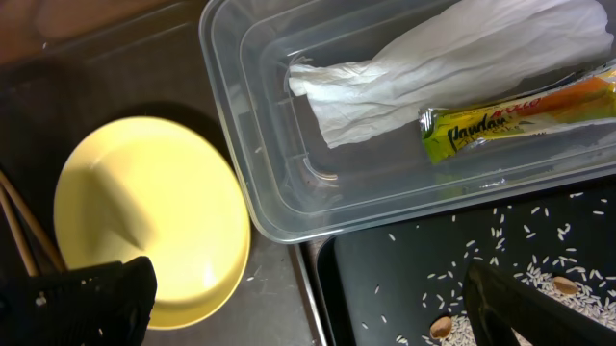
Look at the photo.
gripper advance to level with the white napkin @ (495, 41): 6.2 inches
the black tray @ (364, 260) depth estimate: 10.3 inches
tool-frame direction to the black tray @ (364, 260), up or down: down
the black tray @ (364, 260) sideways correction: right: 1.9 inches
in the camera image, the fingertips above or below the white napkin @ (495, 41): below
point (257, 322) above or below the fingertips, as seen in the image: below
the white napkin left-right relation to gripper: right
